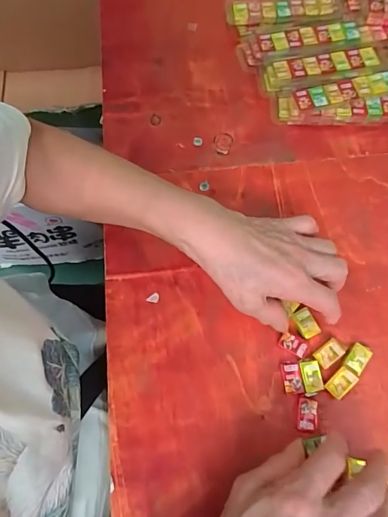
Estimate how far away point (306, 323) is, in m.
0.349
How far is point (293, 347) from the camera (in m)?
0.342
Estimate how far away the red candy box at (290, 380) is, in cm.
33.6
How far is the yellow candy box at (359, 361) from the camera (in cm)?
34.2
